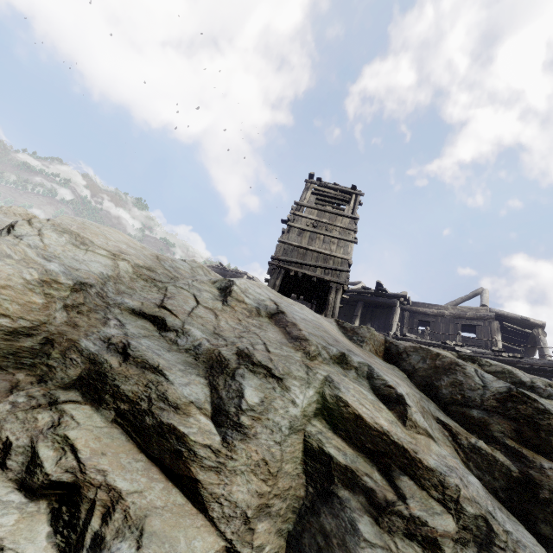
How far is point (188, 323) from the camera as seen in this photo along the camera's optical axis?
3.91m

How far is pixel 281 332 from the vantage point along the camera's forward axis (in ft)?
15.0

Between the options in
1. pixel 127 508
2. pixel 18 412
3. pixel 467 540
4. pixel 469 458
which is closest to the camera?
pixel 127 508

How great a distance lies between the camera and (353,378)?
4.34m

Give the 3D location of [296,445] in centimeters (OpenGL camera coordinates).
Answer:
(25, -211, -345)

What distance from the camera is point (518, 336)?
17250mm

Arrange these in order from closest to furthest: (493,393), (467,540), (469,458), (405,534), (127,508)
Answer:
(127,508) < (405,534) < (467,540) < (469,458) < (493,393)

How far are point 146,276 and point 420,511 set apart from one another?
4.92 meters

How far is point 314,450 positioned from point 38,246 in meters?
4.43

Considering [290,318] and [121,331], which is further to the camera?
[290,318]

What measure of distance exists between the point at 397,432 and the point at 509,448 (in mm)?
2733

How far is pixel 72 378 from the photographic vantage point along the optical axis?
3.14m

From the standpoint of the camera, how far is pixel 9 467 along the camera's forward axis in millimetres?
2553

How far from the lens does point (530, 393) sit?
491 cm

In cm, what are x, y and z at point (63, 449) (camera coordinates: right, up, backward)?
(-201, -163, -261)

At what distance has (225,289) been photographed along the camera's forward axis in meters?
5.18

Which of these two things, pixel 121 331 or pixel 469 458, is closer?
pixel 121 331

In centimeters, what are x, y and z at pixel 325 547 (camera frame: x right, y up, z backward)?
(53, -296, -302)

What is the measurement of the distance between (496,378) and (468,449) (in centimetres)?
146

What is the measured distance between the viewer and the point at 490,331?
51.9 ft

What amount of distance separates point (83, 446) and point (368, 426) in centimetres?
321

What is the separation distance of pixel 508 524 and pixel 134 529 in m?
4.58

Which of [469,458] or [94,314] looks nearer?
[94,314]
